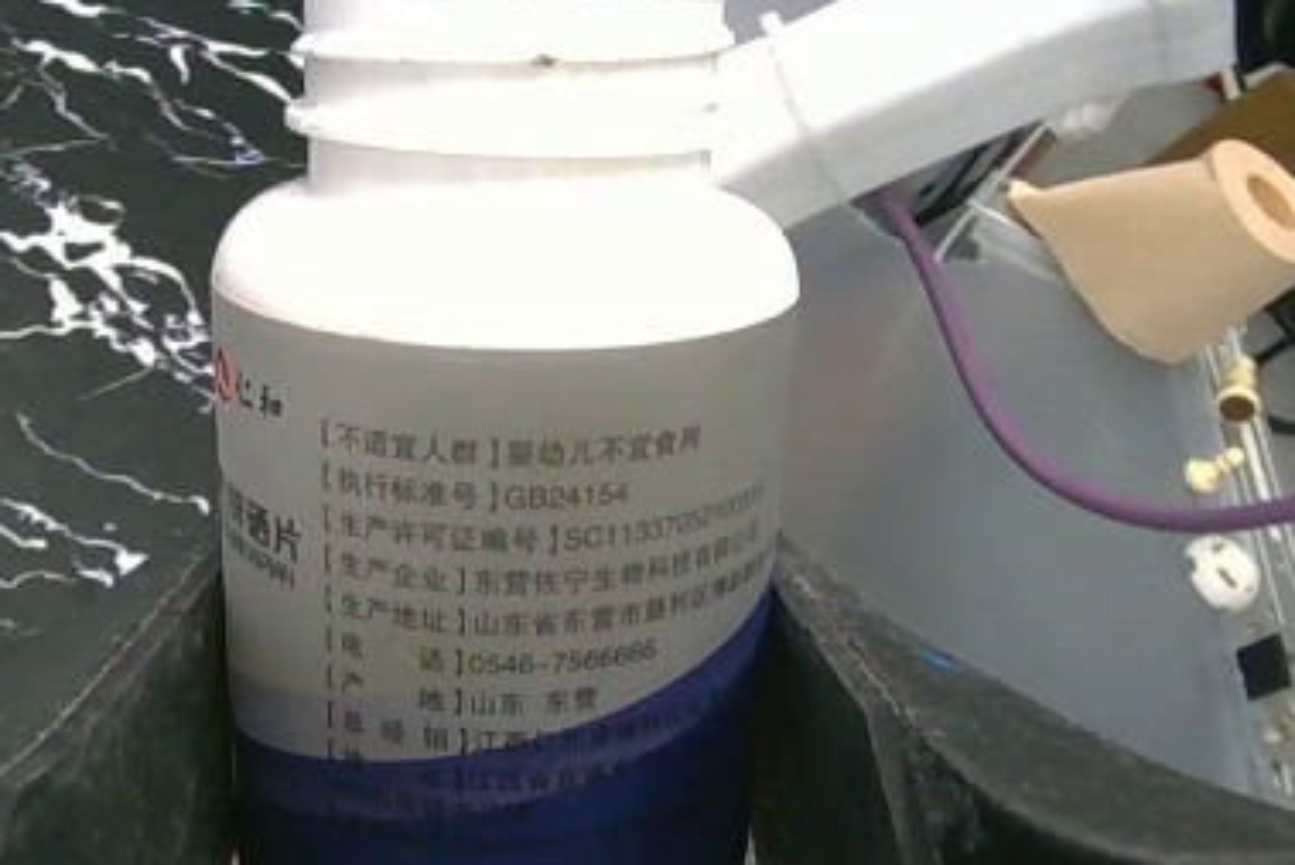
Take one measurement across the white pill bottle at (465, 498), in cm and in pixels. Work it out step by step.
True size: about 4.6 cm
Endpoints: (222, 493), (779, 505)
Size in pixels = sqrt((779 - 222)^2 + (505 - 493)^2) = 557 px
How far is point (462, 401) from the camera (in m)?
0.10
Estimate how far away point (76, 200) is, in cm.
54.4
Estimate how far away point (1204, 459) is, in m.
0.82
